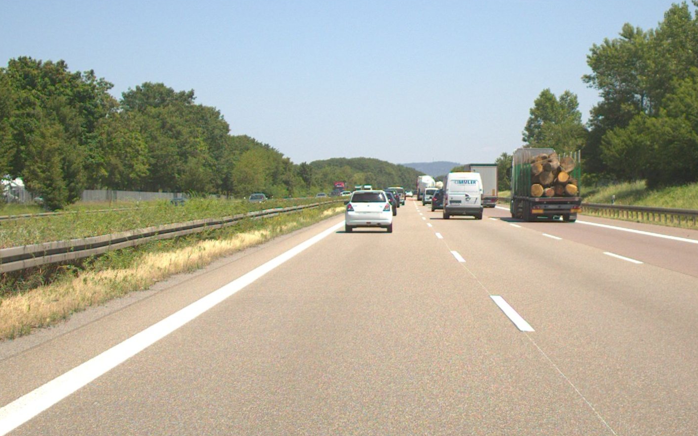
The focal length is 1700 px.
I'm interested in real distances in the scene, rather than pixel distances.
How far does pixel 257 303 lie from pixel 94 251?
204 inches

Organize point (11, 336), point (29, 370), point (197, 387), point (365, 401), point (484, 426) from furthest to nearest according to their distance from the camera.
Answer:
point (11, 336) → point (29, 370) → point (197, 387) → point (365, 401) → point (484, 426)

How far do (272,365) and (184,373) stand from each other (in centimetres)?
98

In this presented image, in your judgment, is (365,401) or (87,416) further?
(365,401)

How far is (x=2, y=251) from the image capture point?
20529 mm

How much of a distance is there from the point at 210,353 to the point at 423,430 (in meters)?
5.27

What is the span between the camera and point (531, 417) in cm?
1122

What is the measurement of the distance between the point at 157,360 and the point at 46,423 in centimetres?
396

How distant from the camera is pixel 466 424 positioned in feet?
36.0

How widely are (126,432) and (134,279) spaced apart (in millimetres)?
14926

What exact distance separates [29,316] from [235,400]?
7.18m

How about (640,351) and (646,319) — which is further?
(646,319)

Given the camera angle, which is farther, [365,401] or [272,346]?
[272,346]

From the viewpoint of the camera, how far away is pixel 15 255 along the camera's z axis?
70.5 ft

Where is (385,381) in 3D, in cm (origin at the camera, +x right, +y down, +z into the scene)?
(29, 129, 1345)

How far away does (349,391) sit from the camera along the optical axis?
12715 mm

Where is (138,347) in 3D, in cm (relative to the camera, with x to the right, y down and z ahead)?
(-202, 123, 1631)

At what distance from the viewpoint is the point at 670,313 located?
20856 millimetres

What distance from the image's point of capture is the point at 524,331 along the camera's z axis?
18032 mm

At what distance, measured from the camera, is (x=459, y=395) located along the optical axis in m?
12.5

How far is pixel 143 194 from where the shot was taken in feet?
116

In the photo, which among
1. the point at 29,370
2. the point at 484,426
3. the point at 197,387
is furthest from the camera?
the point at 29,370

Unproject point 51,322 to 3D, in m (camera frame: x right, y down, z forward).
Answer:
(-3.33, 1.16, 19.06)
